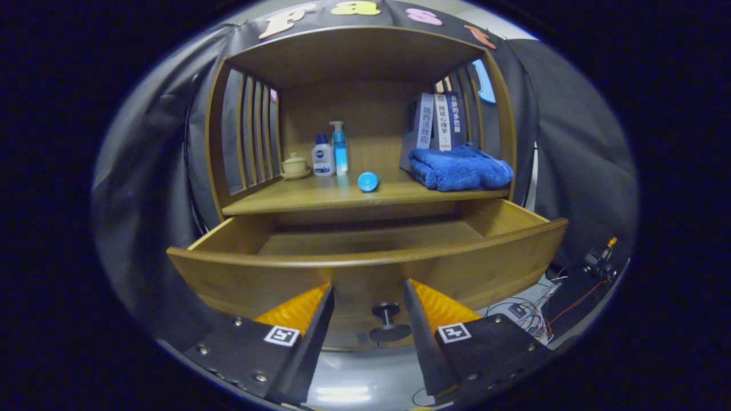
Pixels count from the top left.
I'd like to know the distance between the spot at pixel [490, 194] and the drawer seen at [365, 257]. (Unit: cm)
roughly 27.2 cm
distance the spot at pixel [259, 136] and the spot at pixel [288, 333]
(Unit: cm)
roughly 49.6 cm
Compute the depth of the spot at pixel [499, 190] in camera coordinates. (Unit: cm)
roughly 28.1 cm
what depth is the spot at pixel [404, 178] at
(Unit: cm)
roughly 42.2 cm
So how far away from us is the drawer seen at [365, 257] in this picture (cm)?
roughly 13.5 cm
Please compute the straight-line distance between the spot at pixel [273, 180] and the spot at pixel [499, 190]. (Unit: cm)
roughly 54.5 cm
